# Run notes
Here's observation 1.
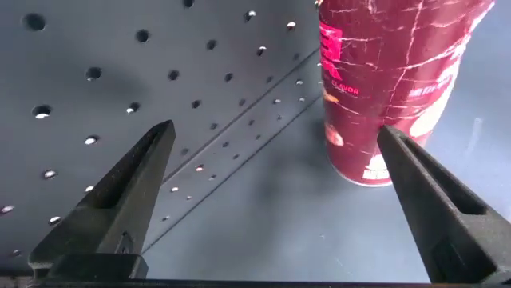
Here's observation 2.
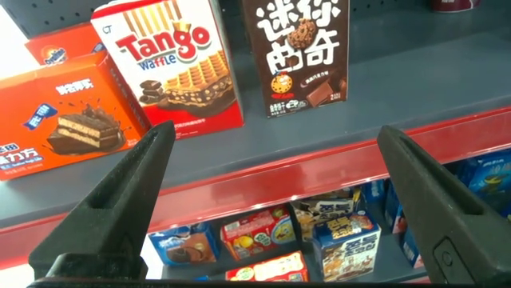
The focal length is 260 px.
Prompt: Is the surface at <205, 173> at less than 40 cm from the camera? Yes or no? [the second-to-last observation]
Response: yes

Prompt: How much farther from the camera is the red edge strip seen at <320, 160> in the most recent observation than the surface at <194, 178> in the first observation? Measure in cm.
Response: 4.3 cm

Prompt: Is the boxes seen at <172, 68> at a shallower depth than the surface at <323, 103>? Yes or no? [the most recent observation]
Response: yes

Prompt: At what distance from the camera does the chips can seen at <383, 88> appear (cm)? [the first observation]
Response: 11.1 cm

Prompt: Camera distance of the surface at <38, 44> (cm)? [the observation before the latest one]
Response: 8.8 cm

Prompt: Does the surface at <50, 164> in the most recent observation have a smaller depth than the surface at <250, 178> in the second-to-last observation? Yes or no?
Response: no

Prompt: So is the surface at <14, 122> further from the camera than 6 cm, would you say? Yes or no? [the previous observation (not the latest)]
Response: yes

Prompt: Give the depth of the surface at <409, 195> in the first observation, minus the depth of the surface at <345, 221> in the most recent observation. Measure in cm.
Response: -34.8 cm

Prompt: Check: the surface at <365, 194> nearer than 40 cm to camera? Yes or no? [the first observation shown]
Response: yes

